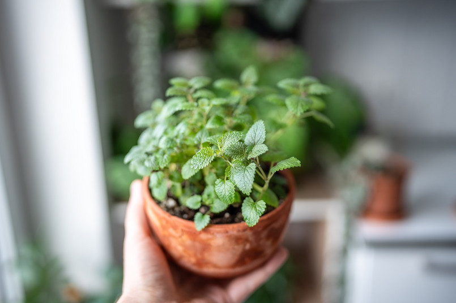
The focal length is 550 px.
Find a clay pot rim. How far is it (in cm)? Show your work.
Pixel: (227, 225)
Endpoints: (154, 210), (292, 202)
Size in the image = sqrt((292 - 154)**2 + (210 - 202)**2) = 138 px
Actual size ~ 11.5 cm
Distance = focal length * actual size / size in the image = 550 * 11.5 / 138 = 45.8 cm
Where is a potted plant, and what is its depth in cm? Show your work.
Pixel: (220, 168)
Endpoints: (192, 270), (250, 66)
Size in the image = sqrt((250 - 192)**2 + (270 - 66)**2) = 212 px
Actual size ~ 17.6 cm
Distance = focal length * actual size / size in the image = 550 * 17.6 / 212 = 45.7 cm
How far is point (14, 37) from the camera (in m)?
0.686
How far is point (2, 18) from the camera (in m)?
0.677
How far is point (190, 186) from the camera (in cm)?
48.1
